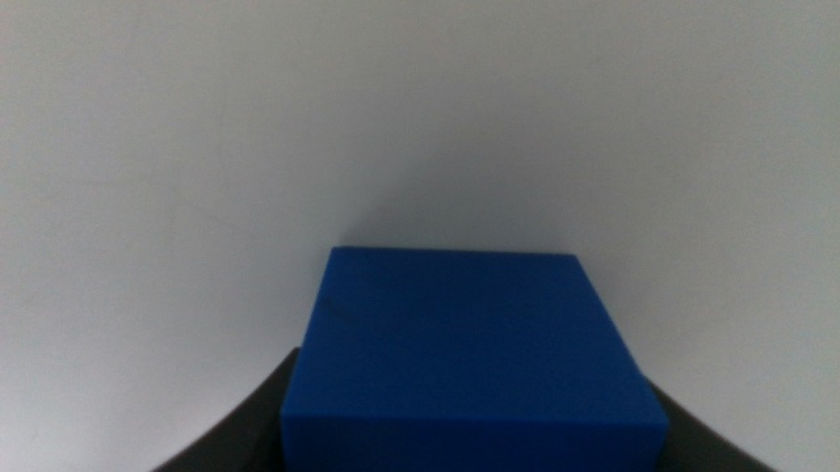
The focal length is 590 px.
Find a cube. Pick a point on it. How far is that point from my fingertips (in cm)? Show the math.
Where the fingertips would meet: at (453, 392), depth ≈ 11.9 cm
Cube: at (467, 374), depth ≈ 9.6 cm
Ahead = object depth - fingertip depth = 9.6 - 11.9 = -2.3 cm
Right of the fingertips ≈ 0.1 cm
Down from the fingertips ≈ -0.9 cm
Straight-line distance = sqrt(ahead^2 + right^2 + down^2) = sqrt((-2.3)^2 + 0.1^2 + (-0.9)^2) = 2.5 cm
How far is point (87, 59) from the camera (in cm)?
13.3
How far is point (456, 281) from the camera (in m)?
0.129
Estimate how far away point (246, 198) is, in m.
0.147
